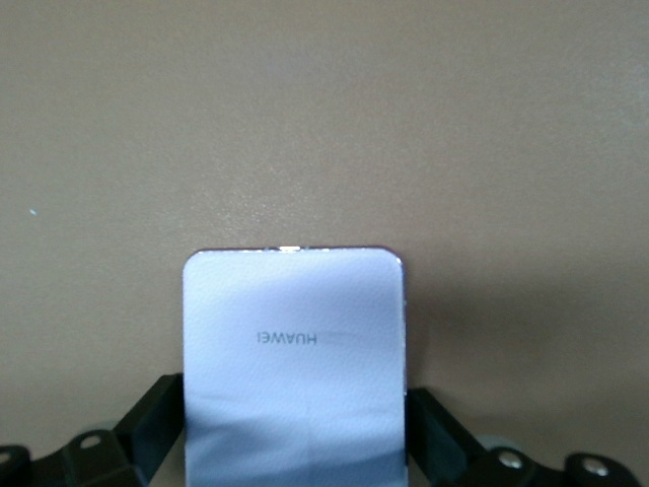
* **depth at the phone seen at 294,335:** 131 millimetres
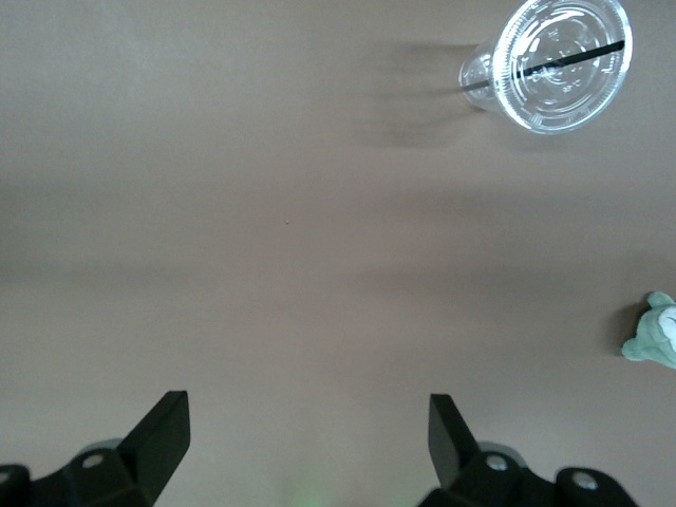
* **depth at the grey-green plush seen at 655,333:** 477 millimetres
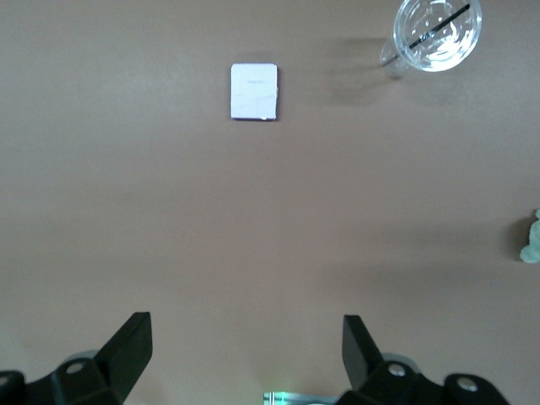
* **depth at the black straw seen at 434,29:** 372 millimetres
